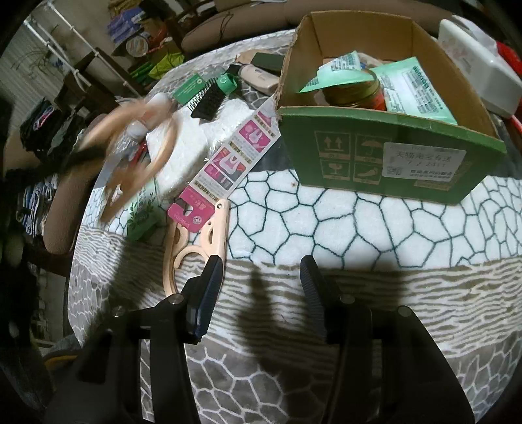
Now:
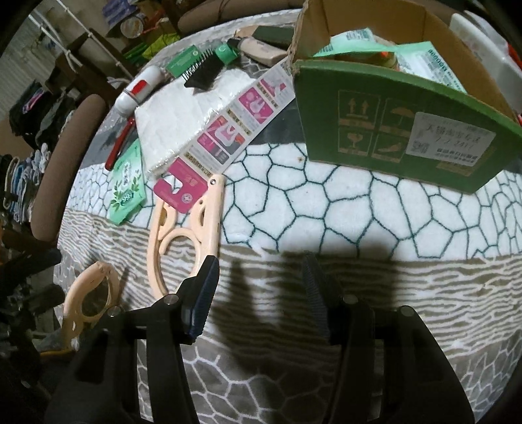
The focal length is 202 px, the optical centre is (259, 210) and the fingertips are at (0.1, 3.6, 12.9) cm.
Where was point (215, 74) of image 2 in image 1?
[218, 104]
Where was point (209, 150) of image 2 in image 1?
[215, 178]
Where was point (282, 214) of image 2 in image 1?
[277, 233]
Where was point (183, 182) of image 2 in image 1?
[194, 206]
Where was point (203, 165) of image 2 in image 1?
[211, 192]
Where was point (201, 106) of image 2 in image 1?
[207, 136]
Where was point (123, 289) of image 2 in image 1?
[140, 298]
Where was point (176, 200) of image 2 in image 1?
[188, 221]
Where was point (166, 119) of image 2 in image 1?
[176, 148]
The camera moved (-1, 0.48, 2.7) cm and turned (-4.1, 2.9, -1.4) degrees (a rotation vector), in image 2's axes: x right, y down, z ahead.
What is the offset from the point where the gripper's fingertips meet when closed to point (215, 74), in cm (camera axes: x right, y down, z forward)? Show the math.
Match in image 1: (218, 104)
Lens distortion: too large to triangulate
Depth by eye ≈ 20.3 cm
Right of the camera ≈ -5.4 cm
Down from the camera ≈ -16.7 cm
From the fingertips = (right, down, depth) - fingertips = (-5.4, -16.7, 20.3) - (0.1, 3.6, 12.9) = (-5.5, -20.3, 7.4) cm
Between the fingers? no
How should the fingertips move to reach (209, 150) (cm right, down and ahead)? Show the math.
Match in image 1: (215, 178)
Lens distortion: too large to triangulate
Depth by eye ≈ 16.2 cm
Right of the camera ≈ -4.2 cm
Down from the camera ≈ -5.1 cm
From the fingertips = (right, down, depth) - fingertips = (-4.2, -5.1, 16.2) - (0.1, 3.6, 12.9) = (-4.3, -8.7, 3.3) cm
Between the fingers? no
